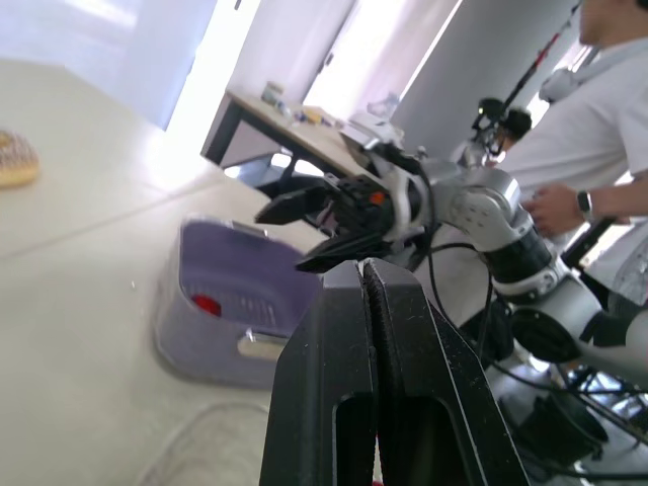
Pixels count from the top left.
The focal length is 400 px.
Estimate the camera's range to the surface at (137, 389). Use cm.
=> 28.0 cm.
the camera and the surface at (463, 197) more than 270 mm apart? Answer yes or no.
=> Yes.
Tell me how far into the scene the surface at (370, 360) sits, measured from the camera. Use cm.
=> 6.1 cm.
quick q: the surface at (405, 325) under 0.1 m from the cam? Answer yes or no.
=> Yes.
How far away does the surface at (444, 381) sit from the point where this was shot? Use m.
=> 0.059 m.
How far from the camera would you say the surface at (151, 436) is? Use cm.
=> 25.6 cm.
